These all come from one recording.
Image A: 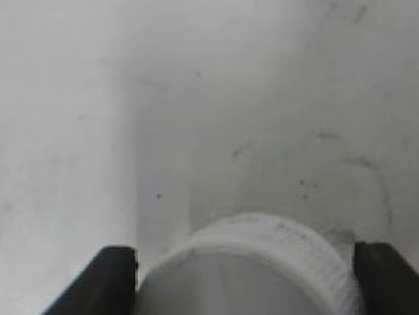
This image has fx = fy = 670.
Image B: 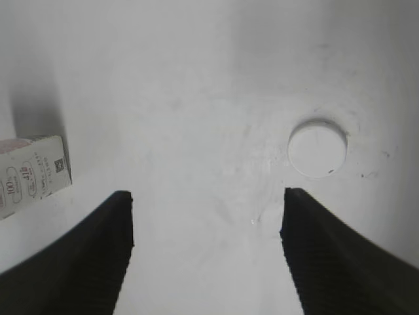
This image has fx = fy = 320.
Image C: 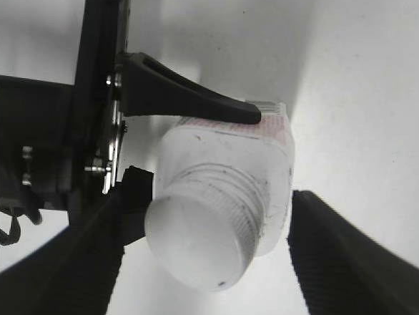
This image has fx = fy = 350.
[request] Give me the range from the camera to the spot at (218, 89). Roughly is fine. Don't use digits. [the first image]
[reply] Thirteen centimetres
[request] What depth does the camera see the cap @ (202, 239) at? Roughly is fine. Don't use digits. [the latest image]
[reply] Twelve centimetres
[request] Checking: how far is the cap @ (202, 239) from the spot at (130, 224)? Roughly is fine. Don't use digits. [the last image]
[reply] Seven centimetres
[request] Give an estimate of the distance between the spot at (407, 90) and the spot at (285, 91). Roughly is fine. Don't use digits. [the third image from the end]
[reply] Two centimetres
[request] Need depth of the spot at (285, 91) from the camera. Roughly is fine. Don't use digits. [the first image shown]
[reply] Twelve centimetres
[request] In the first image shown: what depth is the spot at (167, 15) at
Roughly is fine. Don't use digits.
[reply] Thirteen centimetres
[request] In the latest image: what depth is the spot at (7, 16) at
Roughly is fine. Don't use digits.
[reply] Twenty-four centimetres
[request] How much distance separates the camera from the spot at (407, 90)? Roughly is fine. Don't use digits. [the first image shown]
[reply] Twelve centimetres
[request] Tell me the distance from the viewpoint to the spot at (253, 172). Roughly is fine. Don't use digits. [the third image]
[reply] Thirteen centimetres
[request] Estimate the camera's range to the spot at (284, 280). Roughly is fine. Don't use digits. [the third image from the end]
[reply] Ten centimetres
